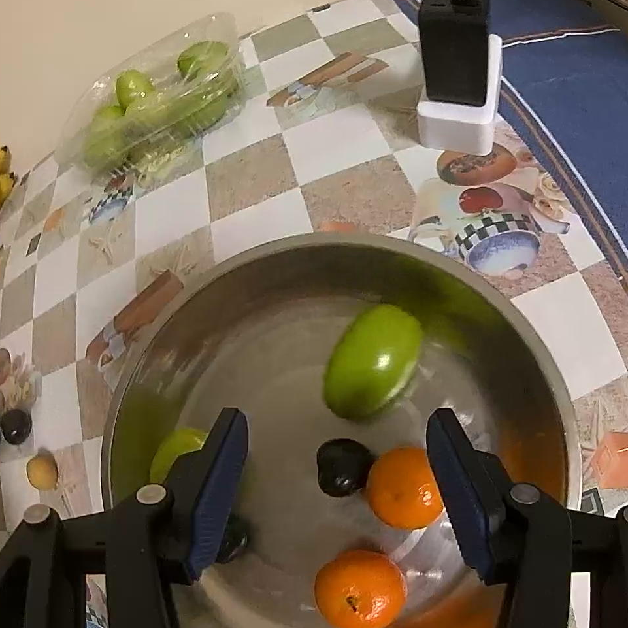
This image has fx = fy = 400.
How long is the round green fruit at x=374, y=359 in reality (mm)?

56 millimetres end to end.

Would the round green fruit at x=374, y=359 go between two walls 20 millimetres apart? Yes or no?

no

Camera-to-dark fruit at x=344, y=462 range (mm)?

I'd estimate 167 millimetres.

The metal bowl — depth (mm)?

Depth: 220 millimetres.

